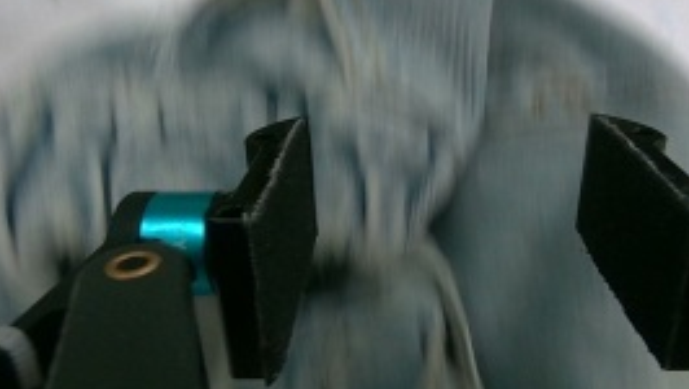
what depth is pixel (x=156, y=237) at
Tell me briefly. Somewhere near 0.087 m.
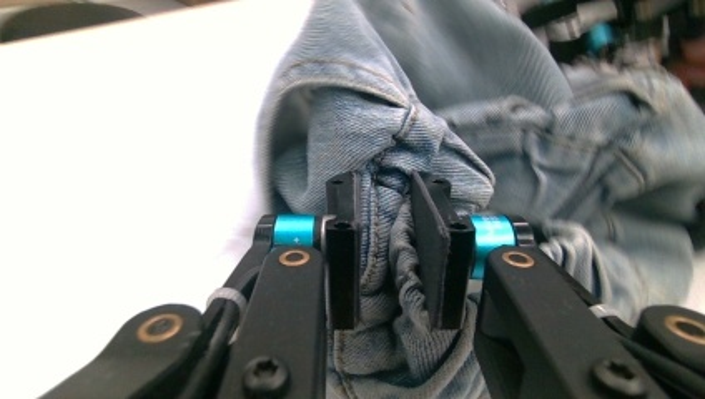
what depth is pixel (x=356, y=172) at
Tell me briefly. Somewhere near 0.121 m.
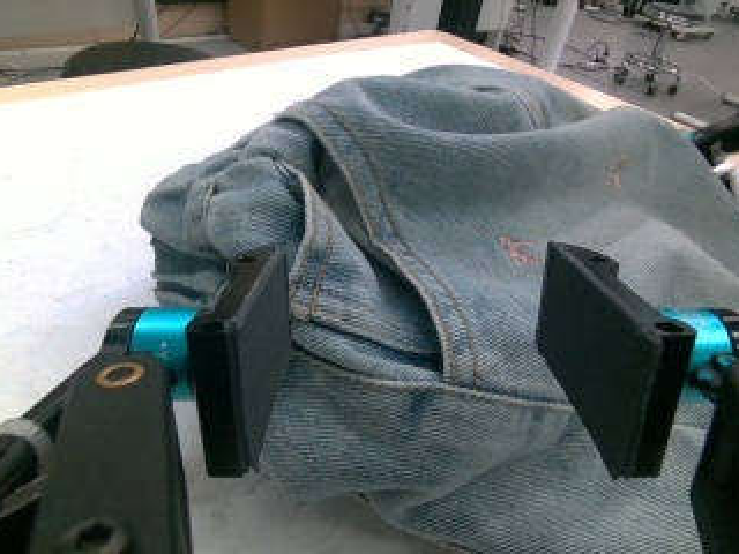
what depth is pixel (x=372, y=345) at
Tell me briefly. Somewhere near 0.129 m.
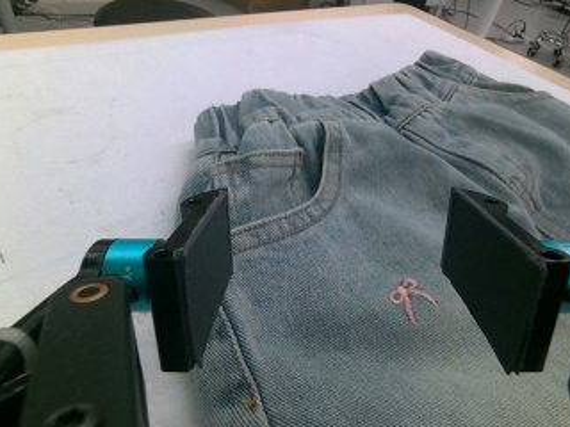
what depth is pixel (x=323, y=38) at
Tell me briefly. Somewhere near 0.400 m.
